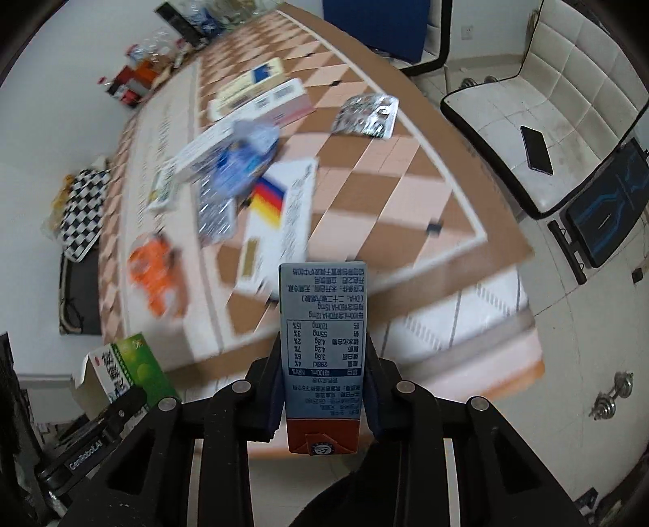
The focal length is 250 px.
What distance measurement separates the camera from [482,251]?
0.172 m

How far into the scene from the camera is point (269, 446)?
208 mm

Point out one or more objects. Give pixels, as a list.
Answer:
- phone (536,150)
- dumbbell (612,397)

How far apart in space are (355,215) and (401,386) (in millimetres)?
165

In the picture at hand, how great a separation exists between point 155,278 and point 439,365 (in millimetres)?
302

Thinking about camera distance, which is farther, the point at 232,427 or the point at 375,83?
the point at 375,83

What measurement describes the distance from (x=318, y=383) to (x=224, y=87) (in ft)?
1.455

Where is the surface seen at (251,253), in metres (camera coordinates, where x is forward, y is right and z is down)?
(0.243, -0.071, -0.022)

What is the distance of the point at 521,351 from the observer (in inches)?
5.86

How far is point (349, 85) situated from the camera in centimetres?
23.9

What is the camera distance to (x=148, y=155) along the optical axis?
389mm

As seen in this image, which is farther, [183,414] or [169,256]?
[169,256]

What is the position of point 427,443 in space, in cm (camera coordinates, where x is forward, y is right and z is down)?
(5.0, 2.7, 4.4)

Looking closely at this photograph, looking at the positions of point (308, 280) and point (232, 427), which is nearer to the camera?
point (232, 427)

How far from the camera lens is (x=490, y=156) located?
0.497 meters

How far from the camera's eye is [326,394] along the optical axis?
9.2 centimetres

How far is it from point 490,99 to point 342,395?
2.620ft

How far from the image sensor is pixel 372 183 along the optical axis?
0.212 m
